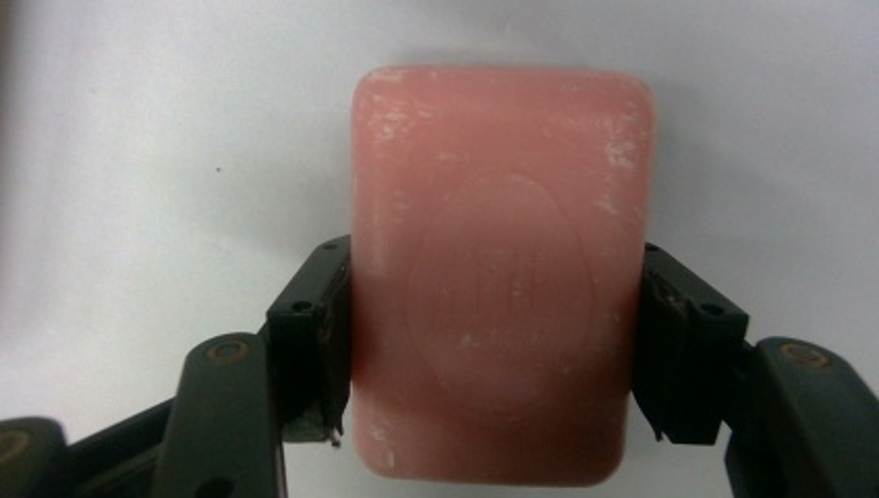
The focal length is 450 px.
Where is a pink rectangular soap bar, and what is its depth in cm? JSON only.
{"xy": [498, 270], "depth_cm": 6.7}
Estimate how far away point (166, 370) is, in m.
0.116
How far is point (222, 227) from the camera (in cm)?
10.8
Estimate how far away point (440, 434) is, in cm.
7.4
